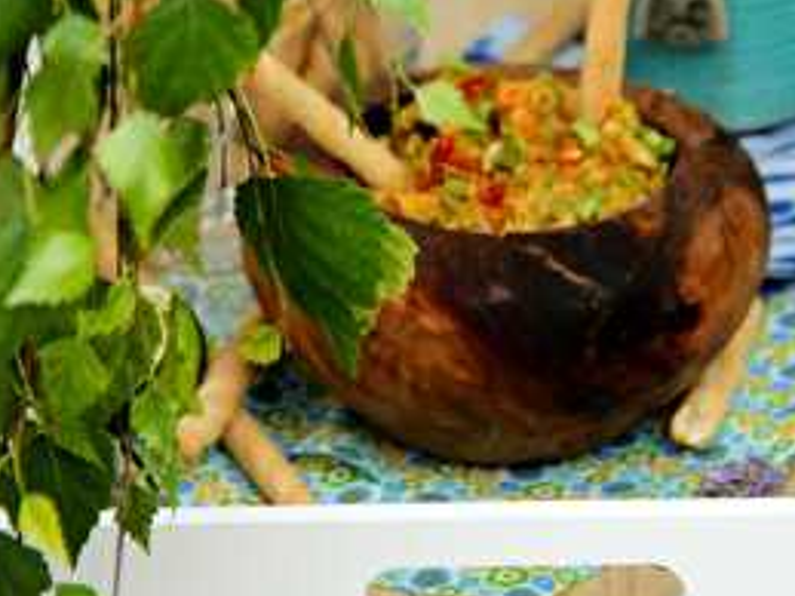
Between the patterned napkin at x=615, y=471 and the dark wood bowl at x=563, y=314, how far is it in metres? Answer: Roughly 0.09m.
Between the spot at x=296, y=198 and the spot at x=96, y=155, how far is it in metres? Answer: Roughly 0.09m.
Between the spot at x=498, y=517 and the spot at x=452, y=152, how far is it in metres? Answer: Roughly 0.16m.
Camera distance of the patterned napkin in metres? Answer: Roughly 1.41m.
